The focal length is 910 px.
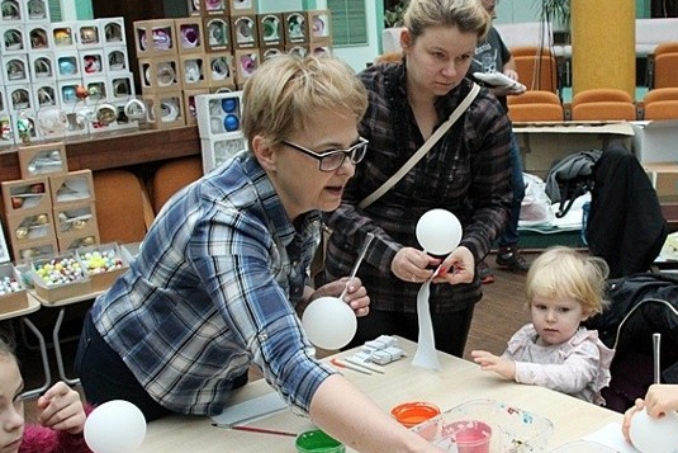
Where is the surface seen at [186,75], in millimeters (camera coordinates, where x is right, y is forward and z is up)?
(-812, 5046, 808)

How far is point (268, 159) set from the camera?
64.0 inches

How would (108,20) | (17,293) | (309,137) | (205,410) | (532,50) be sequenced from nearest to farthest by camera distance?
(309,137) → (205,410) → (17,293) → (108,20) → (532,50)

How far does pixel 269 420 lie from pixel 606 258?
7.36 ft

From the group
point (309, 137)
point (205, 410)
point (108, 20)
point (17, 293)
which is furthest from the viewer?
point (108, 20)

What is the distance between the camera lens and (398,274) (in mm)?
2134

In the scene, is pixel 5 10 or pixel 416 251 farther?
pixel 5 10

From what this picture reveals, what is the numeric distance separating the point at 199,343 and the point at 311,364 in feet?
1.28

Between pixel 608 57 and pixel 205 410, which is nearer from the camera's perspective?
pixel 205 410

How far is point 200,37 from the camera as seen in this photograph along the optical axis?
5128mm

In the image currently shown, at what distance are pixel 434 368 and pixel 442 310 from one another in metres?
0.25

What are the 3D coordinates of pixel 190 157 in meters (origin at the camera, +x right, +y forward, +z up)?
(-0.80, 5.10, 0.37)

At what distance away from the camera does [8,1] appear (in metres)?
4.74

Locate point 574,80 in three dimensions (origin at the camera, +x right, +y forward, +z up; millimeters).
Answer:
(2164, 8306, 1341)

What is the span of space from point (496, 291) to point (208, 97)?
1929 millimetres

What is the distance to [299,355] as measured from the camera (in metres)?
1.44

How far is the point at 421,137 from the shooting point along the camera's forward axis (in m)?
2.28

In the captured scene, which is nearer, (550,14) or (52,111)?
(52,111)

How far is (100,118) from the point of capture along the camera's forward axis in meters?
4.94

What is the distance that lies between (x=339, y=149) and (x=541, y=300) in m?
0.89

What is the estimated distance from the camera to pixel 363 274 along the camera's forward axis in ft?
7.72

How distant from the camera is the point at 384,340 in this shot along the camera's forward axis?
235cm

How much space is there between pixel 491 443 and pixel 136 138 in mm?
3536
